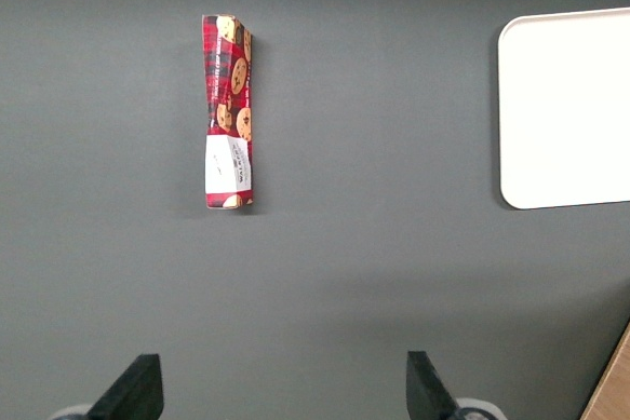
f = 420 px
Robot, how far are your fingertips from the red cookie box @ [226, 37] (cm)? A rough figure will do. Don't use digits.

Forty-four centimetres

